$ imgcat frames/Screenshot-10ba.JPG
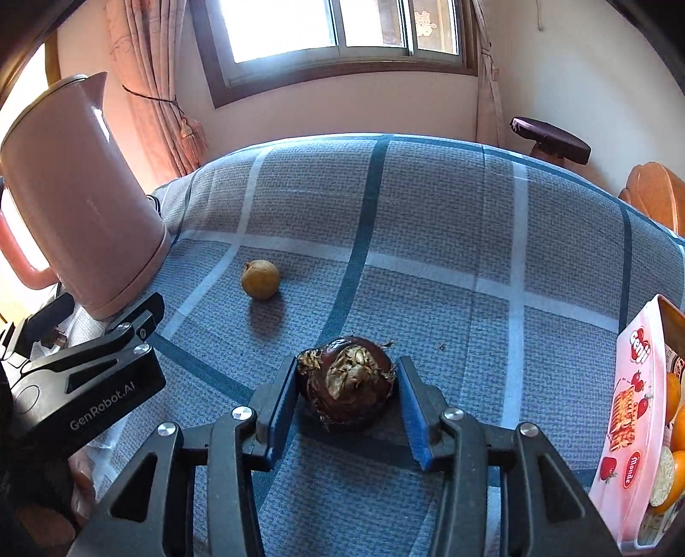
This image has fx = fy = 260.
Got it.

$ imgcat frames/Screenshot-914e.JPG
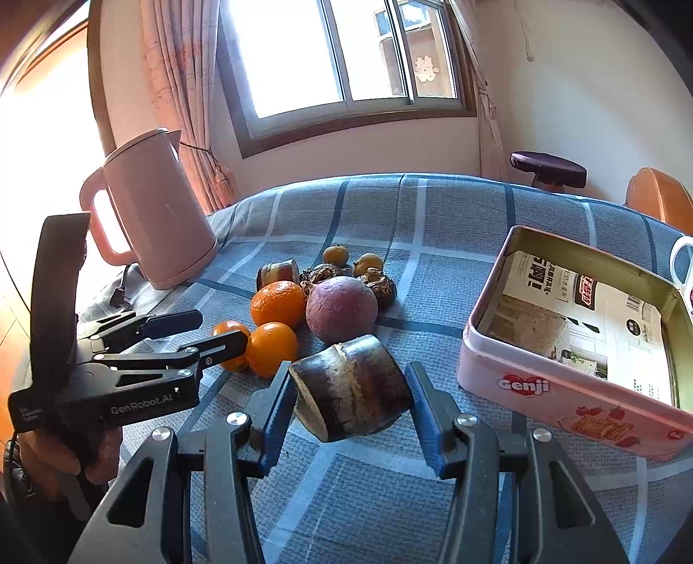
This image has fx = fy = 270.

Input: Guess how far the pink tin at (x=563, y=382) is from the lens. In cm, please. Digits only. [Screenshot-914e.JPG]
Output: 9.4
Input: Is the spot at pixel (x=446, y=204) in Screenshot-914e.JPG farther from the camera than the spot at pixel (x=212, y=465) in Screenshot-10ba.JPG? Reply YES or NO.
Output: YES.
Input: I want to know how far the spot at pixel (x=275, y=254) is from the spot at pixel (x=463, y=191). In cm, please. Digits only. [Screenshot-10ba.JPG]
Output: 13.8
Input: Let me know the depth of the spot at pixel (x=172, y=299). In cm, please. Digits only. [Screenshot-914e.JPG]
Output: 30.3
